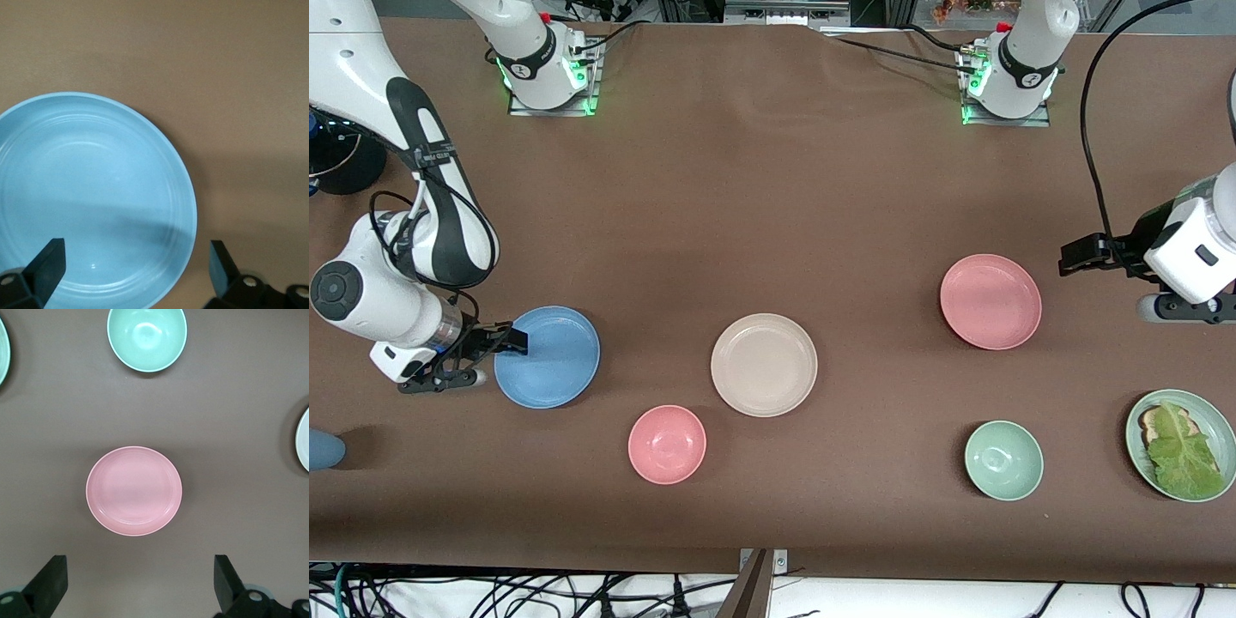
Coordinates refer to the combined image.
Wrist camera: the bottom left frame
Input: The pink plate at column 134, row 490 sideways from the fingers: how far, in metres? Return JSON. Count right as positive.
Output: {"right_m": -0.040}
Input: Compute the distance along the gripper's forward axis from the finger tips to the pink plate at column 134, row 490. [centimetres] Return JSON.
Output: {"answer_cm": 37.5}
